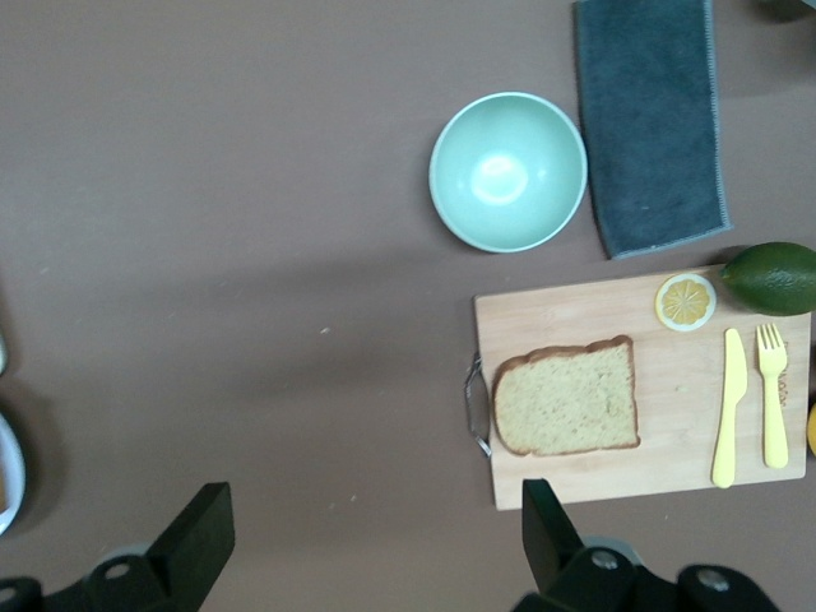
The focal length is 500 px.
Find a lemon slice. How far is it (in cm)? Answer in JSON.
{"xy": [686, 296], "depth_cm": 48.1}
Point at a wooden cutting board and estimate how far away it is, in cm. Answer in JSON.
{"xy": [678, 366], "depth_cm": 50.0}
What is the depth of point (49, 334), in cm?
51.2
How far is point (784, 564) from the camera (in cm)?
55.1
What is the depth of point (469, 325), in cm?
50.5
